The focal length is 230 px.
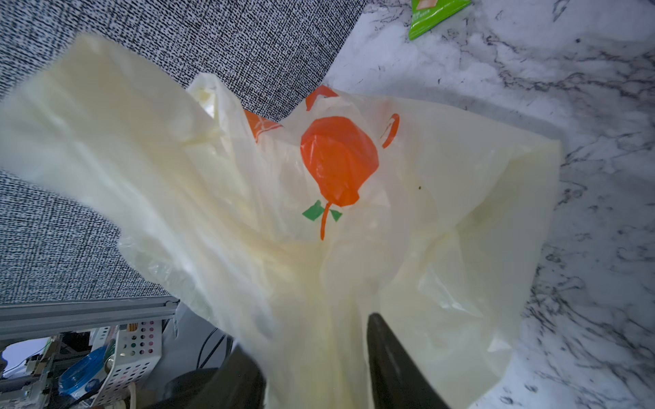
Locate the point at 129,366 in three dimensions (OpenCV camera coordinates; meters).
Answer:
(-0.384, 0.320, 0.466)

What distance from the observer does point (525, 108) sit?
0.174 m

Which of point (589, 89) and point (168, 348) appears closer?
point (589, 89)

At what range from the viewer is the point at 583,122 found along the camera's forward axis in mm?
152

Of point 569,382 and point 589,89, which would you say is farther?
point 589,89

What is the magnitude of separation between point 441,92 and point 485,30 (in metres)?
0.058

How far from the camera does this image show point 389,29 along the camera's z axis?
28.7 centimetres

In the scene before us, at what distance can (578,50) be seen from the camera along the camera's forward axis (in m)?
0.162

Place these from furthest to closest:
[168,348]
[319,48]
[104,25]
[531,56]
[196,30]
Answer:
1. [168,348]
2. [319,48]
3. [196,30]
4. [104,25]
5. [531,56]

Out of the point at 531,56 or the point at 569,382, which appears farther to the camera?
the point at 531,56

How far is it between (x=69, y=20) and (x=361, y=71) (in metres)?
0.327

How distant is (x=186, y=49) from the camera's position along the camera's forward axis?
0.306 metres

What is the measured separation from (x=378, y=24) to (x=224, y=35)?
210mm

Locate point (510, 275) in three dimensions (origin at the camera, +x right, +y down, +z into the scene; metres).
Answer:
(0.127, 0.048, 0.151)

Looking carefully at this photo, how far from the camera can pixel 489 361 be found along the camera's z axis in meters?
0.149

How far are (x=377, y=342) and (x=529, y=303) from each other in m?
0.139

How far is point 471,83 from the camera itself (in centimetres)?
20.6

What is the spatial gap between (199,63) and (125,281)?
0.387 m

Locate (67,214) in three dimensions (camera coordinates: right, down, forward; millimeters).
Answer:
(-361, 23, 329)

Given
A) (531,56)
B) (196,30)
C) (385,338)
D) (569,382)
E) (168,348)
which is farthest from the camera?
(168,348)

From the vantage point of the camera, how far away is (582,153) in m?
0.148

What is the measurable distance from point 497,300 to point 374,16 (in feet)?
1.104

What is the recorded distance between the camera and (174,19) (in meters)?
0.285
